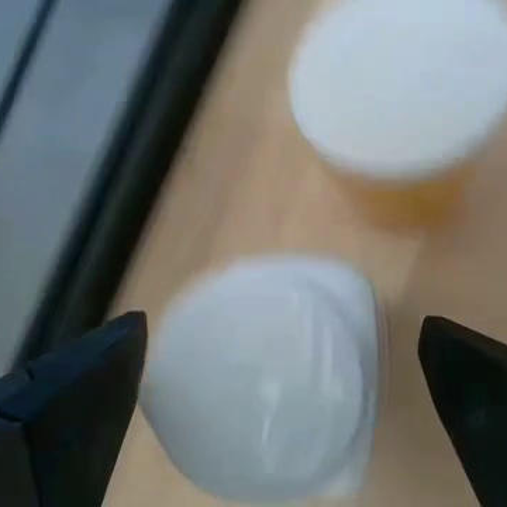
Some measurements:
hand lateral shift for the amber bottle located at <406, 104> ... 0.9 in to the right
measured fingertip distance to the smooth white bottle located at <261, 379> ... 0.6 in
